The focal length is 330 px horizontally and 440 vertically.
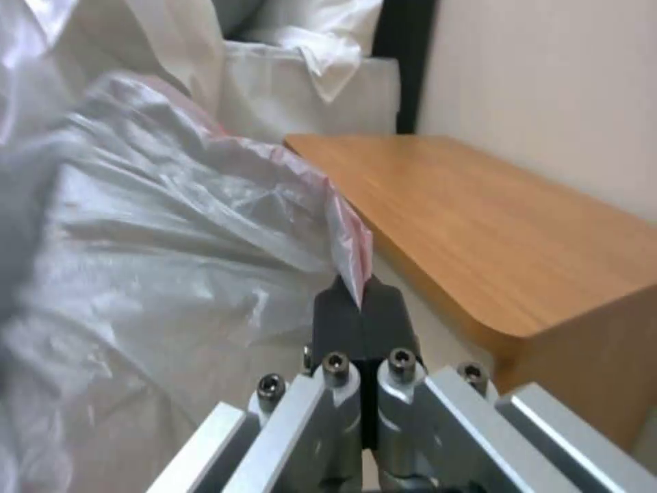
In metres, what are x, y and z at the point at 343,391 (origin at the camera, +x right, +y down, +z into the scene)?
(0.004, 0.028, 0.087)

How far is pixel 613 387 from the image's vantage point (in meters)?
0.32

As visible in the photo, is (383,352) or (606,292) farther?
(606,292)

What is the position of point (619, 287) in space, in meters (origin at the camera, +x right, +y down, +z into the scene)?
(0.228, 0.024, 0.258)

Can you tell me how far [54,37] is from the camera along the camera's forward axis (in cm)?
29.6

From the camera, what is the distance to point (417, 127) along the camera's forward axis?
0.72 m

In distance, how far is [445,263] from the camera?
25.2 cm

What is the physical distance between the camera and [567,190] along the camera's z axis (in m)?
0.45

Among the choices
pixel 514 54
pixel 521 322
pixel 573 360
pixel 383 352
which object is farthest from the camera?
pixel 514 54

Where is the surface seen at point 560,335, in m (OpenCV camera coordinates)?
(0.154, 0.044, 0.218)

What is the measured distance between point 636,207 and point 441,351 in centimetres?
34.0

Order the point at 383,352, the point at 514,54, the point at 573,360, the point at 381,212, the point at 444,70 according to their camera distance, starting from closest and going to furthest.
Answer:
the point at 383,352
the point at 573,360
the point at 381,212
the point at 514,54
the point at 444,70

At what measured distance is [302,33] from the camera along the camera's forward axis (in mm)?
589

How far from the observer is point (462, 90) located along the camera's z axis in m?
0.61

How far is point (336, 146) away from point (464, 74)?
11.60 inches

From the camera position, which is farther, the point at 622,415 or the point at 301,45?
the point at 301,45

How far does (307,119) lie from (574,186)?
41.3cm

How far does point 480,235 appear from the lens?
0.983 ft

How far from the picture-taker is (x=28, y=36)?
0.37 metres

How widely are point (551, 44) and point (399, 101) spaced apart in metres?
0.28

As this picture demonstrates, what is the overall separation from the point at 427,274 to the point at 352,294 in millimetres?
131

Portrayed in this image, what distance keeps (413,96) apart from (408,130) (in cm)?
5.3
